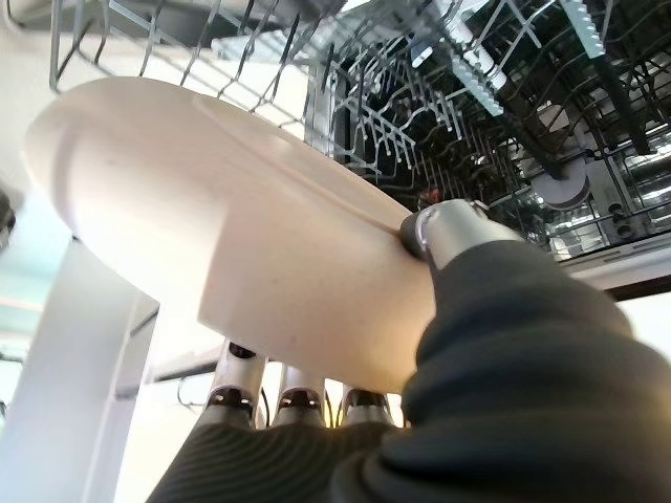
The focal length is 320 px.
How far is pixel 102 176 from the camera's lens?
0.084m

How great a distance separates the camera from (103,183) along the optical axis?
8.4 cm

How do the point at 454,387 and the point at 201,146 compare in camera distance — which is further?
the point at 201,146

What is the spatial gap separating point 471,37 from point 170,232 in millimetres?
334

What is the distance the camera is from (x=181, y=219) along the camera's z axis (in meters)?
0.085

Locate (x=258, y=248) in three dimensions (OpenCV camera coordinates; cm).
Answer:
(-1.9, -0.2, 8.6)

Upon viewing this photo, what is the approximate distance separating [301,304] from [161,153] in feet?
0.181

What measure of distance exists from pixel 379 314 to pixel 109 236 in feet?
0.261

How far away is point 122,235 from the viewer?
88 millimetres

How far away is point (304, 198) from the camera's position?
0.294 ft

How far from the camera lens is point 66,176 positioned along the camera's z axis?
8.4 centimetres

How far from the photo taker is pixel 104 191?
0.084m

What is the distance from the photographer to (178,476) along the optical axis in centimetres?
6.4

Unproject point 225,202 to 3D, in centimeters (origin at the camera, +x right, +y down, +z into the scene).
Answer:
(-2.8, -1.4, 8.5)

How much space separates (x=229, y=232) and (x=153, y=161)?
27mm

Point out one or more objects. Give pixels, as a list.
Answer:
- rack tines (461, 94)

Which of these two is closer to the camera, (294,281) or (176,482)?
(176,482)

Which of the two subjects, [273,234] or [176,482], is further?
[273,234]
